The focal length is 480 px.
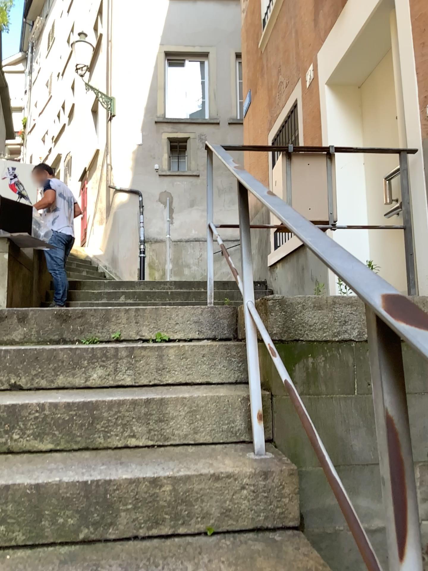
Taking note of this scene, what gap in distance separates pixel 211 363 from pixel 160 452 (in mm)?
530

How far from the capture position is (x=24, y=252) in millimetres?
4125

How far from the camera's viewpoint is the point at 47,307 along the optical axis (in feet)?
7.61

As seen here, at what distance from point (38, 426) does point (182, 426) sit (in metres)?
0.48

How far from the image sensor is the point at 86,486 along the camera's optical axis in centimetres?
128

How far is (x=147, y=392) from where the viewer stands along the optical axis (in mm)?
1731

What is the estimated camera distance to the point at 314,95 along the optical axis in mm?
4234

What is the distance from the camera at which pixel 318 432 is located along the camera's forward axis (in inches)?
68.0

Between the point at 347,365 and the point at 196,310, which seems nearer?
the point at 347,365

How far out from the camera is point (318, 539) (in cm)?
167

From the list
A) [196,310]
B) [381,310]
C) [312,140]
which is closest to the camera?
[381,310]

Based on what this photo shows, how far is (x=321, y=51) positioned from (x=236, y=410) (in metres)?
3.56

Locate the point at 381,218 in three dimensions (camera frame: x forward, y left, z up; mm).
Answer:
(3678, -1286, 504)

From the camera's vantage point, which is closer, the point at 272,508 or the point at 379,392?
the point at 379,392

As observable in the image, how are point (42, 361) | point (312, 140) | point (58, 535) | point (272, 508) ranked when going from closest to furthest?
point (58, 535) < point (272, 508) < point (42, 361) < point (312, 140)

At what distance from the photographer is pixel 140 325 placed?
226 centimetres

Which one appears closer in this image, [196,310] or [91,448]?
[91,448]

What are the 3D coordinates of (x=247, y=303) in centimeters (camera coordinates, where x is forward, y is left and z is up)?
(151, -10, -6)

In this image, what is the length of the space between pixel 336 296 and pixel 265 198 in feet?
2.06

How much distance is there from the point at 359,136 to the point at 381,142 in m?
0.46

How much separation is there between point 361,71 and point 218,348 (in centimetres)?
311

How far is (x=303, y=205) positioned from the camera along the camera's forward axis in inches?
103

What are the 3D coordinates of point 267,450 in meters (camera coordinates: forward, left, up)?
(1.53, -0.17, -0.54)
